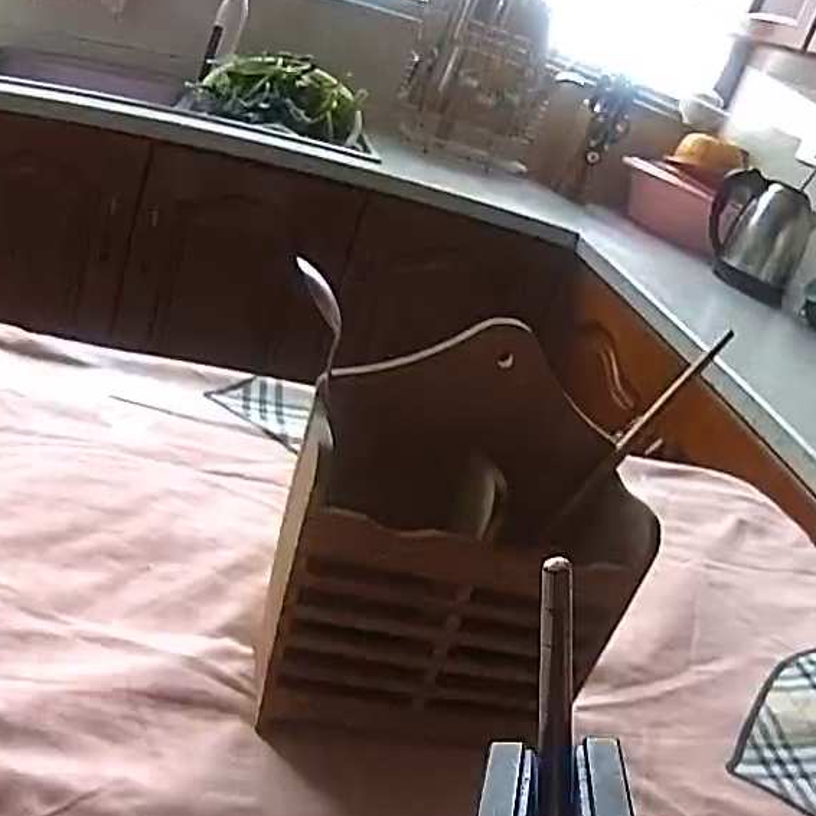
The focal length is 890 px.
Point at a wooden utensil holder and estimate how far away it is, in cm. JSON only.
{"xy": [397, 616], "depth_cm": 35.6}
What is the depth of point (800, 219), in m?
1.535
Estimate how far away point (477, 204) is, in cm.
136.6
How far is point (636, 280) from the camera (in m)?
1.259
